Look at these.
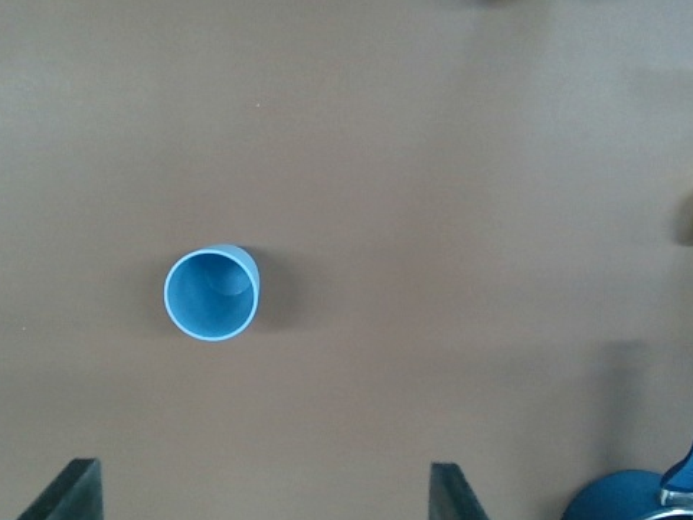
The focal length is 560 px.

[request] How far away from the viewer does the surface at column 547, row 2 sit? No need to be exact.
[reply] 533 mm.
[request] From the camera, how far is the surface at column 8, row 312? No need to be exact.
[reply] 554 mm.
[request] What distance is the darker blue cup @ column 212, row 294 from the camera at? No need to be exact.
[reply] 552 mm.
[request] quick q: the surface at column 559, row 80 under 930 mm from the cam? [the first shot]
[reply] Yep.
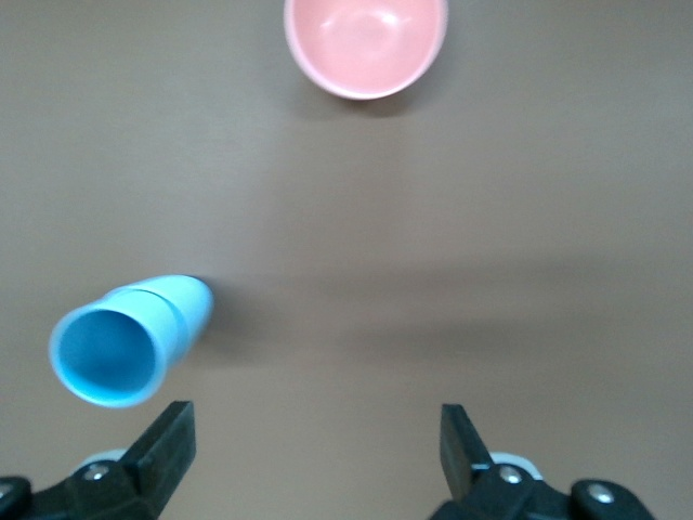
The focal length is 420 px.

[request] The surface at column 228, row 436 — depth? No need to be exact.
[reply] 480 mm.
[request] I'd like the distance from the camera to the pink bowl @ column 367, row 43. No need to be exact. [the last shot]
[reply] 400 mm.
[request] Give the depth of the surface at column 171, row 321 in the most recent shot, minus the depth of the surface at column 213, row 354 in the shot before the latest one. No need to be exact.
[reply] -239 mm.
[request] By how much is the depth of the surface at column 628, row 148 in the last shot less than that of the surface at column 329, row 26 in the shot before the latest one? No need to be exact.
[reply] 95 mm.
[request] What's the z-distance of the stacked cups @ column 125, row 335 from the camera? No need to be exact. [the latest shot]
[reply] 370 mm.
